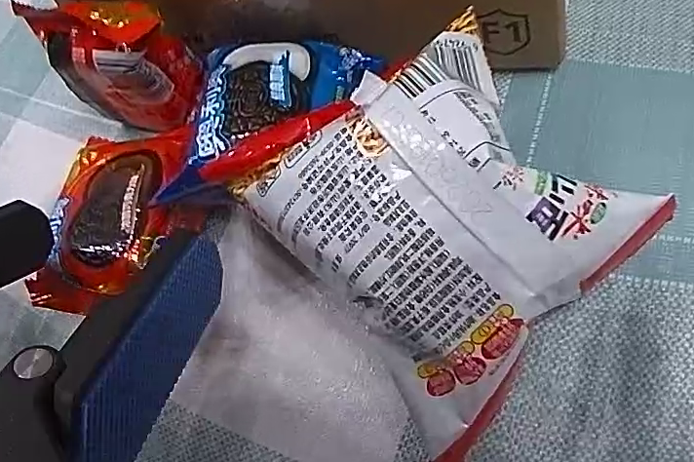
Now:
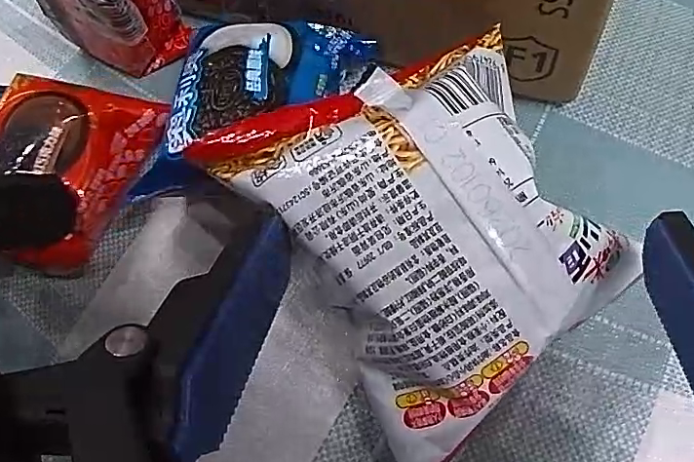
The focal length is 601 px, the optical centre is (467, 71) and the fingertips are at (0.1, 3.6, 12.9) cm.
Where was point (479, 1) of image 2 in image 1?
out of view
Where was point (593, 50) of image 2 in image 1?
[561, 5]
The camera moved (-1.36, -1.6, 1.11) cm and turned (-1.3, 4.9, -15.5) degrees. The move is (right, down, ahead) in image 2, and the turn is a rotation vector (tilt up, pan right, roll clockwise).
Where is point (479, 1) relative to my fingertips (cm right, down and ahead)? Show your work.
In image 1: out of view, so can't triangulate
Depth ≈ 16.5 cm
Right of the camera = (x - centre x) · depth / focal length = (479 - 467) · 16.5 / 601 = 0.3 cm
Down from the camera = (y - centre y) · depth / focal length = (1 - 71) · 16.5 / 601 = -1.9 cm
From the fingertips = (right, down, depth) - fingertips = (0.3, -1.9, 16.5) - (0.1, 3.6, 12.9) = (0.2, -5.5, 3.6) cm
Between the fingers? no
